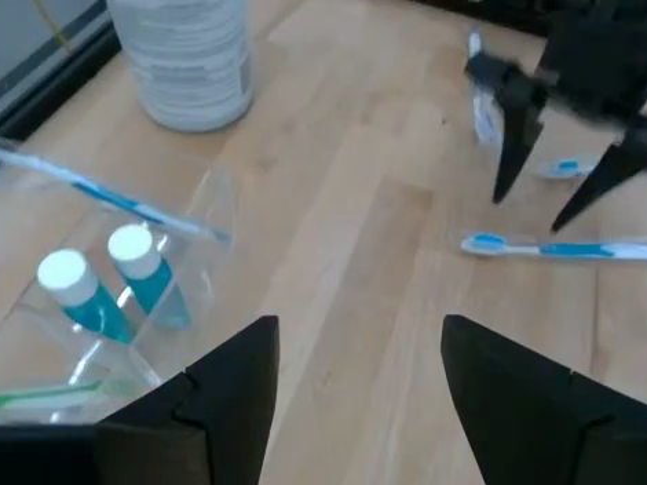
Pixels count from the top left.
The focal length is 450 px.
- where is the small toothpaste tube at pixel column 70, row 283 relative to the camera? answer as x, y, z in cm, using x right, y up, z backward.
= [-11.9, -1.5, -21.4]
